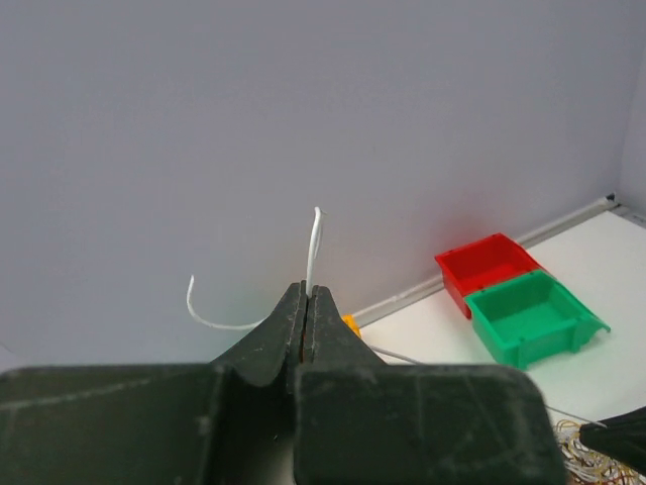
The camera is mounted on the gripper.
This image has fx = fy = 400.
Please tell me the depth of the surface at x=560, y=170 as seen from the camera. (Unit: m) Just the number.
0.797

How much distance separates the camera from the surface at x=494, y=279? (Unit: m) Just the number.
0.775

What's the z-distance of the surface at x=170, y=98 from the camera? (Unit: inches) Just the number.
20.1

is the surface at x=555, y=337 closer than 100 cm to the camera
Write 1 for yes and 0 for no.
1

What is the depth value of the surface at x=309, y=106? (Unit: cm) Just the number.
57.3

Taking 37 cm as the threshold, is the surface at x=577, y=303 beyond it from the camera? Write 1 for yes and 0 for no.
1

